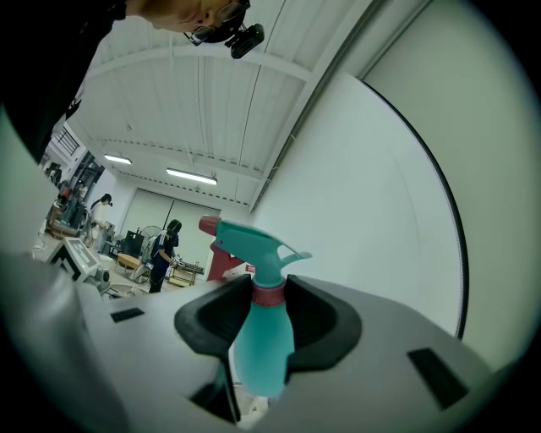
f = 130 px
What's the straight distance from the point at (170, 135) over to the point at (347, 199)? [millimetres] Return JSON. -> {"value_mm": 2905}
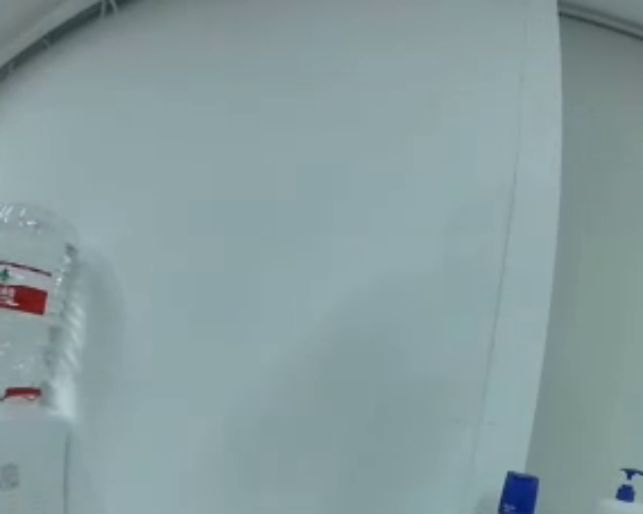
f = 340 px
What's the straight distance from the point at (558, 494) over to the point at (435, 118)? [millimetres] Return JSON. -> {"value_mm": 880}
